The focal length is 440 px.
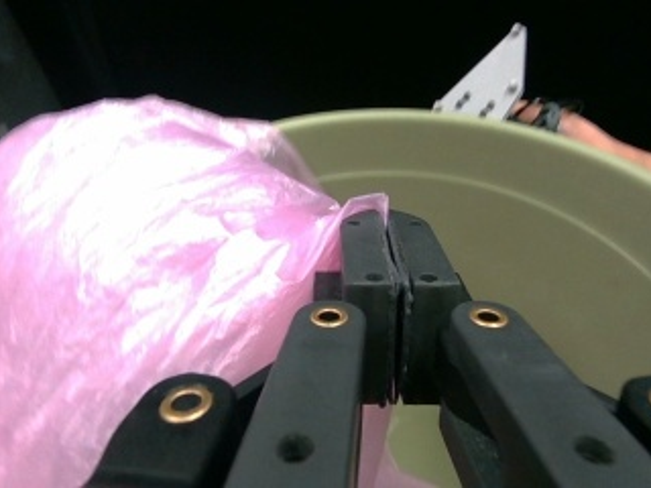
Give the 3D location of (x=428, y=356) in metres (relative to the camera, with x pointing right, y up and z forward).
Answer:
(0.020, -0.022, 0.086)

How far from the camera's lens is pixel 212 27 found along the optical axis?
42.12 inches

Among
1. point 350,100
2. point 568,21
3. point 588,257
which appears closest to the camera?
point 588,257

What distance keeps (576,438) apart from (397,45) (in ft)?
3.366

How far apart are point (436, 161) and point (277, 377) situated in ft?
0.590

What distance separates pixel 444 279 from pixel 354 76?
1029 millimetres

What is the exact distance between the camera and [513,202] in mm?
208

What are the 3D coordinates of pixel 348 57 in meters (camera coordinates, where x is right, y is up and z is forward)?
(0.055, 0.427, 1.010)

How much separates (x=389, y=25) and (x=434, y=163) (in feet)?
2.758

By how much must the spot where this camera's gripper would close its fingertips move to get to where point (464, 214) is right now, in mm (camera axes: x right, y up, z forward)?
(56, 17, 110)

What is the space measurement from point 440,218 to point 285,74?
0.961 metres

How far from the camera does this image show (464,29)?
0.898 metres

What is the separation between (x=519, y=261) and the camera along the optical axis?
21.3 centimetres

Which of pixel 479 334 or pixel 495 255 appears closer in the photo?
pixel 479 334

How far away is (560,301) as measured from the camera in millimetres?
202

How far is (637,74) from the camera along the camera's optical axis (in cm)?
85.8

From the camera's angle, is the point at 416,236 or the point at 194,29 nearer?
the point at 416,236

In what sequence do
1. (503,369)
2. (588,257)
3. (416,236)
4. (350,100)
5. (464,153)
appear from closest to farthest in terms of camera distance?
(503,369) < (416,236) < (588,257) < (464,153) < (350,100)

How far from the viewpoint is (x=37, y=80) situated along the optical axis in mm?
1276

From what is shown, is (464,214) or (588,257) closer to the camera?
(588,257)

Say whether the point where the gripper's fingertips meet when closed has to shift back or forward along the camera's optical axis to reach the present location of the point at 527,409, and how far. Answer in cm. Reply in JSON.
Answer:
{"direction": "back", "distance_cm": 5.7}

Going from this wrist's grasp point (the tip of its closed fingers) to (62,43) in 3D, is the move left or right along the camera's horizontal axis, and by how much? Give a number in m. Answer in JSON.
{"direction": "left", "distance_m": 0.751}

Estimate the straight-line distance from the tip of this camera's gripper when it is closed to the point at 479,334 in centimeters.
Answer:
4.4

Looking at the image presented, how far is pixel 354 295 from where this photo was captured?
0.275 feet

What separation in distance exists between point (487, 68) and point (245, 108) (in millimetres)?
976

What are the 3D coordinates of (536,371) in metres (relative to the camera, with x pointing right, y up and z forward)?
(0.029, -0.018, 0.060)

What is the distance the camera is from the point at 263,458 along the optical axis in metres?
0.049
